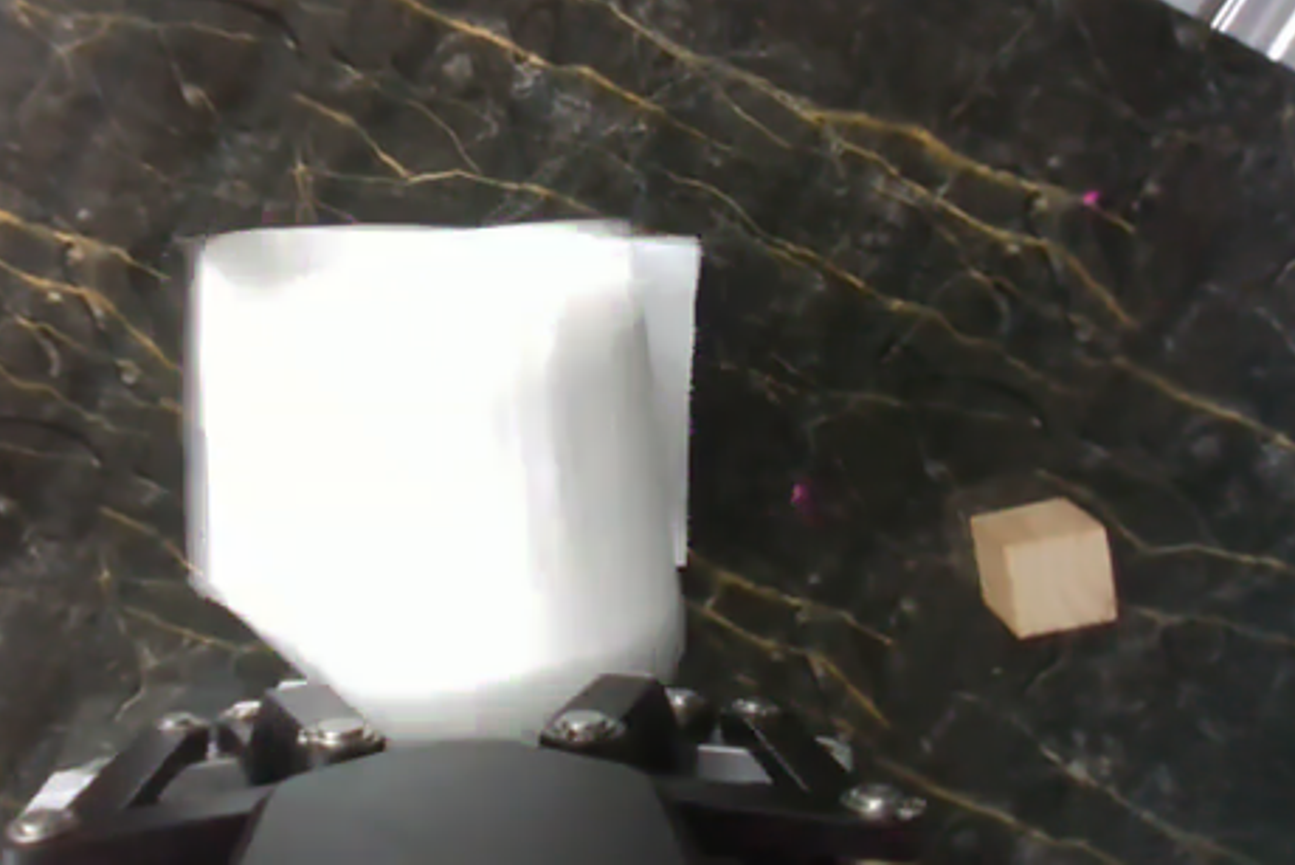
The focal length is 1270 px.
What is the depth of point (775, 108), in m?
0.37
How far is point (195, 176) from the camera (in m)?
0.38
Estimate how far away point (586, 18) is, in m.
0.37
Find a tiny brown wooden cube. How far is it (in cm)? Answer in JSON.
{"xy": [1043, 542], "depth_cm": 35.9}
